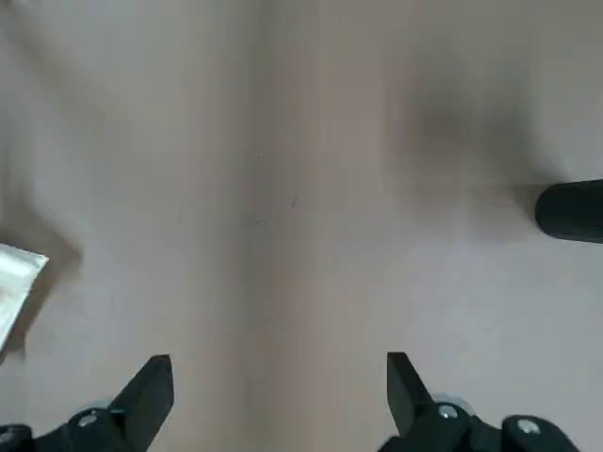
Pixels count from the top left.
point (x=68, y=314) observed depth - 632 millimetres
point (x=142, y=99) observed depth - 612 millimetres
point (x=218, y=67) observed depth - 608 millimetres
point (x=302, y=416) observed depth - 638 millimetres
